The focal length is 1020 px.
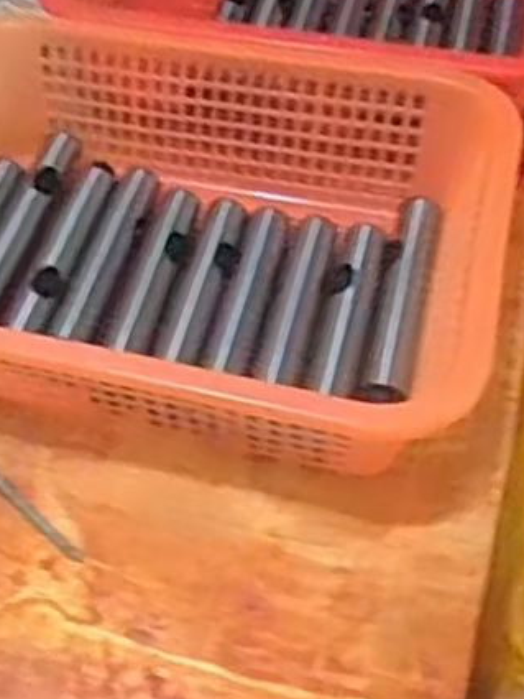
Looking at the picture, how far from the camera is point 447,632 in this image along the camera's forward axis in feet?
1.540

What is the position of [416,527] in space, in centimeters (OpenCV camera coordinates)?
(7.4, 8.6, 50.4)

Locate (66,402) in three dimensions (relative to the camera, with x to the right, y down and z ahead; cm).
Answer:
(-10.4, 2.8, 53.1)

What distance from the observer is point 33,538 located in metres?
0.490

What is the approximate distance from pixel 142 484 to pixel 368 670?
0.141m

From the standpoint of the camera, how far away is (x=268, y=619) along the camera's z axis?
472 mm

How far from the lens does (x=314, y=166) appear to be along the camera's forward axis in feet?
2.057

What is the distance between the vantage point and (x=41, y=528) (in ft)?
1.618

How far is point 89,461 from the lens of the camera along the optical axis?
0.518 m

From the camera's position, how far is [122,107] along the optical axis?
625mm

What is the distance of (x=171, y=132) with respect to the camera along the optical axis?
24.72 inches

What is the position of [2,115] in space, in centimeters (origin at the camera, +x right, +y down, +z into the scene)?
(-16.4, -14.7, 62.9)

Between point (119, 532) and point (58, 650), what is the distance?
0.065m

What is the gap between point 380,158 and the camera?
0.614 m

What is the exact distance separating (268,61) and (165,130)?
80 millimetres
